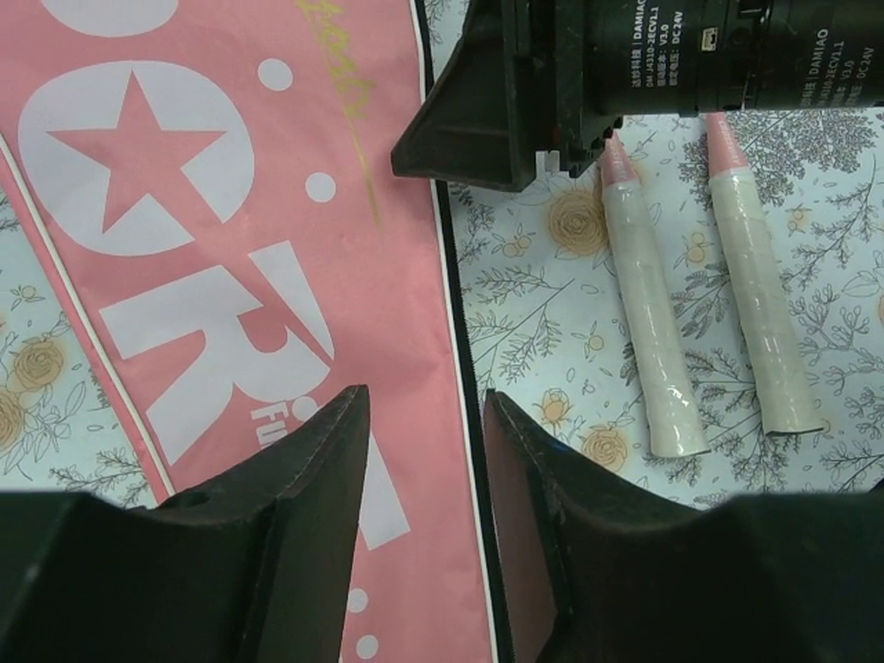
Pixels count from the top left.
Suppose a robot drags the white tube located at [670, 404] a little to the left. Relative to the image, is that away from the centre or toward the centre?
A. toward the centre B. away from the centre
A. toward the centre

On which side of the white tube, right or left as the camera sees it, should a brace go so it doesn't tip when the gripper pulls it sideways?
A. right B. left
B. left

